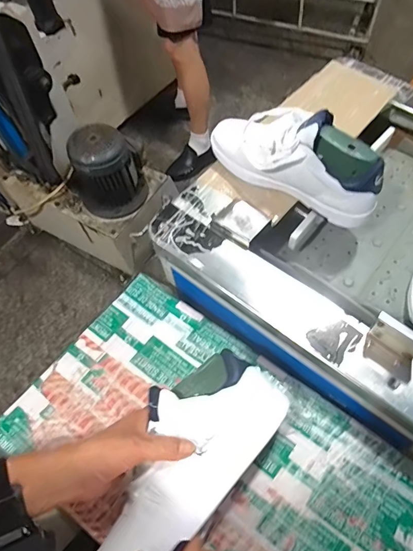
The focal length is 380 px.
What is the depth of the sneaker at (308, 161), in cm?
57.3
